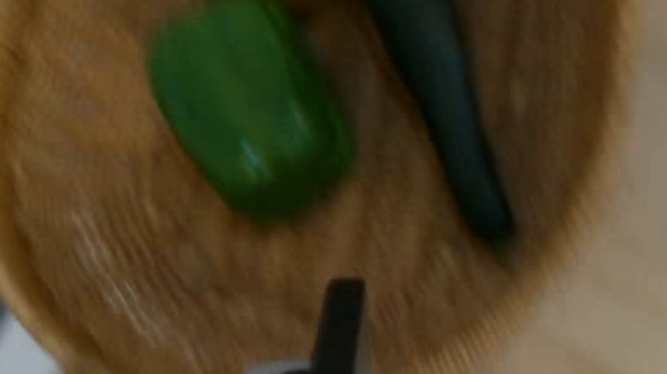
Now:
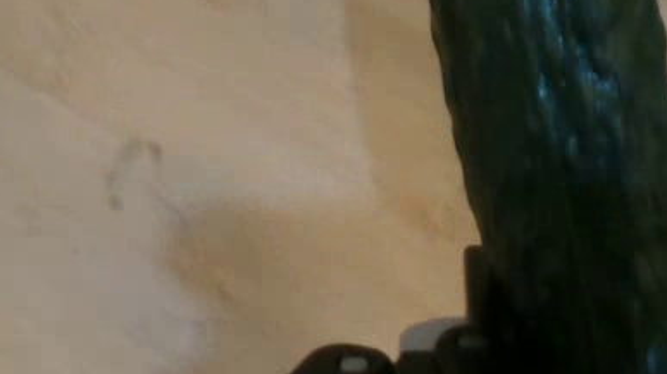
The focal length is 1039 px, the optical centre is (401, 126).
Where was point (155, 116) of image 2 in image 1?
out of view
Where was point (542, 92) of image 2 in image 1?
out of view
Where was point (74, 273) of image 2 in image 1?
out of view
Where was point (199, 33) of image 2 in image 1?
out of view
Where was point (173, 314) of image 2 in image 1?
out of view
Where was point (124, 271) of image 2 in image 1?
out of view
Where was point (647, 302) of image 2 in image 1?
out of view
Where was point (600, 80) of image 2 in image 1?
out of view
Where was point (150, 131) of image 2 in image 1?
out of view
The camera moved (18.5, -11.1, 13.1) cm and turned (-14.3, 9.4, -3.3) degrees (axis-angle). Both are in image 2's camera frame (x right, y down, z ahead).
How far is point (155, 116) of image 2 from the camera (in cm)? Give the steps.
Same point in image 1: out of view, so can't triangulate
Depth ≈ 31.8 cm
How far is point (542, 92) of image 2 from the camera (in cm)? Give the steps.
Same point in image 1: out of view, so can't triangulate
Depth ≈ 13.8 cm
